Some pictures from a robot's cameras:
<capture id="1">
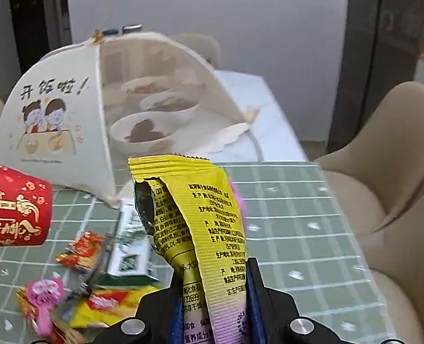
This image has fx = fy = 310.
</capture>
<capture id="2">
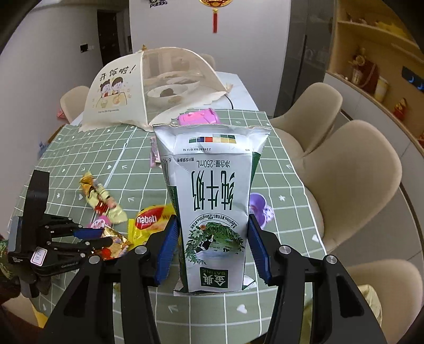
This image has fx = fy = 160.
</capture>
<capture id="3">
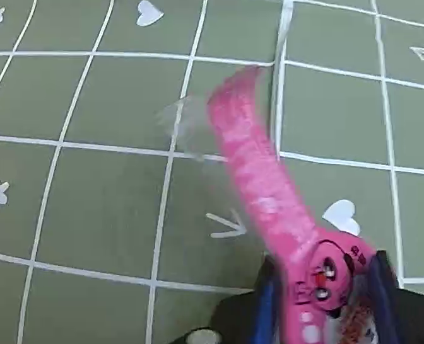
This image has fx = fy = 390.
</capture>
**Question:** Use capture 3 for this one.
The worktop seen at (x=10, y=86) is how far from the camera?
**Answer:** 6.6 inches.

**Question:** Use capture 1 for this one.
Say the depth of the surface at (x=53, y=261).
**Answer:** 16.1 inches.

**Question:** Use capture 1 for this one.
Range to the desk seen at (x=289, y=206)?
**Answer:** 20.2 inches.

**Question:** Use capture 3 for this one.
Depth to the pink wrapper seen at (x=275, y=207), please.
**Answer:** 4.1 inches.

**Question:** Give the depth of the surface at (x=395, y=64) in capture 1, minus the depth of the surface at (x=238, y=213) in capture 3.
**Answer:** 42.6 inches.

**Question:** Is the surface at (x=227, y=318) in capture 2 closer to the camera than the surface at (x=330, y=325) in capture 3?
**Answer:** No.

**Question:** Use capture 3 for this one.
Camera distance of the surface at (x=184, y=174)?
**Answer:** 5.8 inches.

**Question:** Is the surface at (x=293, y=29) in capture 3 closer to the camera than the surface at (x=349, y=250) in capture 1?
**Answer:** Yes.

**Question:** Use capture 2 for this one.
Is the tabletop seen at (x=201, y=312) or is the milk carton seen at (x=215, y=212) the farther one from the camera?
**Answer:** The tabletop.

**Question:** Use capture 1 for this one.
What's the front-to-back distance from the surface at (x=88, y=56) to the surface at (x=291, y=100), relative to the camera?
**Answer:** 57.7 inches.

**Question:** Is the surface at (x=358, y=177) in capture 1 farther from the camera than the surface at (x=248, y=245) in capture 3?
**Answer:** Yes.

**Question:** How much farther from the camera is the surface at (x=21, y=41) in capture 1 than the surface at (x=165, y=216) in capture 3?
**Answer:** 107.3 inches.

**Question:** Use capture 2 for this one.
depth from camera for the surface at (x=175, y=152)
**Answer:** 4.0 inches.

